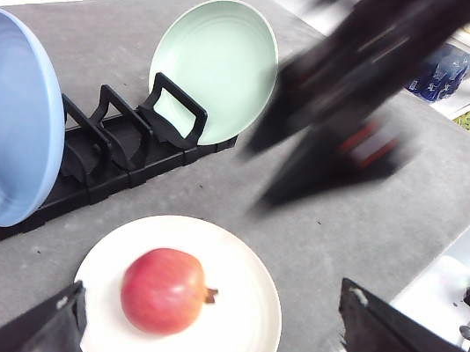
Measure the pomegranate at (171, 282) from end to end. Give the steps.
True size ≈ 8.0 cm
Edge pixels: (131, 322), (196, 259)
Size in the image = √((196 - 131)² + (322 - 259)²) = 91 px
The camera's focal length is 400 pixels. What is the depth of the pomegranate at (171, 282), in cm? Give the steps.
Distance = focal length × true size / size in the image = 400 × 8.0 / 91 = 35.2 cm
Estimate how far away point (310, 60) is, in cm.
25.8
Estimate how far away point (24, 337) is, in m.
0.091
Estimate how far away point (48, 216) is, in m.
0.440
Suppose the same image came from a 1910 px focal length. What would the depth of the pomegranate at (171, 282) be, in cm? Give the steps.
Distance = focal length × true size / size in the image = 1910 × 8.0 / 91 = 167.9 cm
